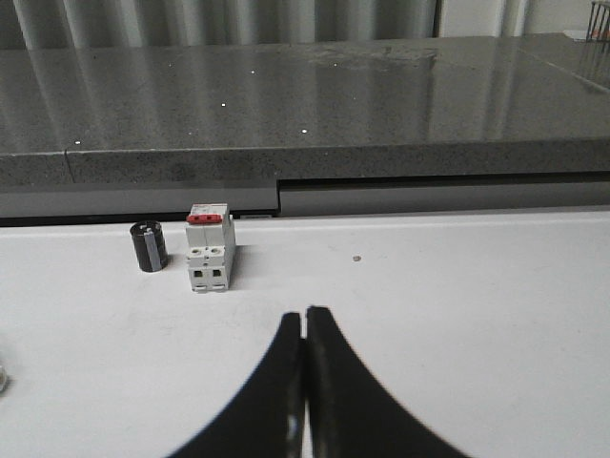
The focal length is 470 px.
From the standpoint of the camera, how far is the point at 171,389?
1.182 feet

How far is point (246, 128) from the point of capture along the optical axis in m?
0.577

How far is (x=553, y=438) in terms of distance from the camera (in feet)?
1.034

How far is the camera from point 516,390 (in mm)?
348

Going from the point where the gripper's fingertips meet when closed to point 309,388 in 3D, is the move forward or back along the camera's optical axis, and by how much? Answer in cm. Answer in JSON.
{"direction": "back", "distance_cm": 2.7}

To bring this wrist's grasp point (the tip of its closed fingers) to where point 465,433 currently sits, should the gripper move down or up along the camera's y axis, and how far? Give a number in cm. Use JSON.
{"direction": "down", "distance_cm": 11.3}

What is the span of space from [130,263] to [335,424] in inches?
18.67

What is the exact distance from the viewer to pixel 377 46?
3.151 ft

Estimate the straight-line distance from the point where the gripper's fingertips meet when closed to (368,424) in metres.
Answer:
0.049

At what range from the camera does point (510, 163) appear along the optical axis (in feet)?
1.740

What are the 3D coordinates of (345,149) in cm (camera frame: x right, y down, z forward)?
(4.8, -7.6, 52.1)

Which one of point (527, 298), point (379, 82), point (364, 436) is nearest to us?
point (364, 436)

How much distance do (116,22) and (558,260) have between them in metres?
0.957

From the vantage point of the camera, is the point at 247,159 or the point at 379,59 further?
the point at 379,59

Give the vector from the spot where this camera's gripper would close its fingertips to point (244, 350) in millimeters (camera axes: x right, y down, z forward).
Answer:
(-51, 78, 275)

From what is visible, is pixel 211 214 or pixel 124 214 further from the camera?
pixel 124 214

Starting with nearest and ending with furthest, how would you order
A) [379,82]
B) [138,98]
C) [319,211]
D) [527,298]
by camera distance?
[527,298] < [319,211] < [138,98] < [379,82]

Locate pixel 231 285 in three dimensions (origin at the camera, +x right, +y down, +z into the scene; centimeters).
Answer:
(-7.0, 6.7, 46.5)

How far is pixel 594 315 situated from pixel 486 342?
0.108m

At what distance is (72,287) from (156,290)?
0.086 meters

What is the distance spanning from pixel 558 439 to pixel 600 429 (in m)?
0.033

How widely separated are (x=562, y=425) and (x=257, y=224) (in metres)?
0.358

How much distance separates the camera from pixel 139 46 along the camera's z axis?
3.324 feet

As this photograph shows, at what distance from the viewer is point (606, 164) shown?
20.94 inches

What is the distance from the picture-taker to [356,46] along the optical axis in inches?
38.03

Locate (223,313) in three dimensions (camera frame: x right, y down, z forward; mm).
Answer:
(-72, 88, 431)

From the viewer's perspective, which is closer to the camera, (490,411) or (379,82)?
(490,411)
